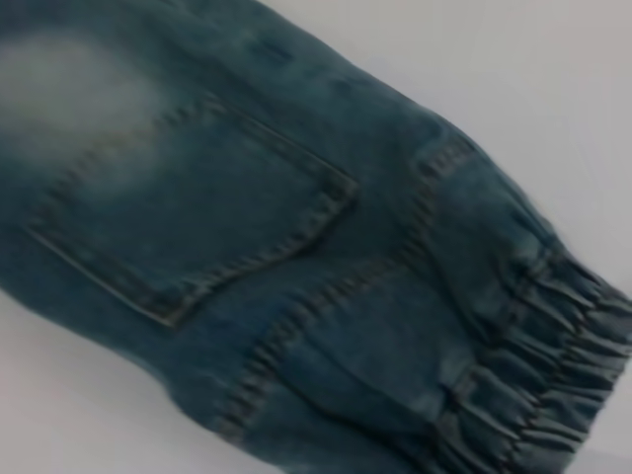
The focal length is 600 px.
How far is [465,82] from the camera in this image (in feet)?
1.089

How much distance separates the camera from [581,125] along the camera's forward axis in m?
0.319

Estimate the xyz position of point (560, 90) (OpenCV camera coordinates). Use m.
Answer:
(0.128, -0.080, 0.326)

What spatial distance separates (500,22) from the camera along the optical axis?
1.115ft

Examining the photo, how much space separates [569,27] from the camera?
0.337m

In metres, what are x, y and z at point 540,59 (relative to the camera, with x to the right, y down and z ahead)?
(0.120, -0.099, 0.333)

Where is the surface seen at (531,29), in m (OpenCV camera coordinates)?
(0.117, -0.117, 0.338)

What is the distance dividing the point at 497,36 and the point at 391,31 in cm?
5.9

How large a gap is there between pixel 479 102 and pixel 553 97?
0.039 meters

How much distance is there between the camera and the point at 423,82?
0.336 meters

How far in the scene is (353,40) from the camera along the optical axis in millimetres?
348

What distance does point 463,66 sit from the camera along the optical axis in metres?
0.335

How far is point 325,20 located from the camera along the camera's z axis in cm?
35.5

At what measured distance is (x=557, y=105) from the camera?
324mm
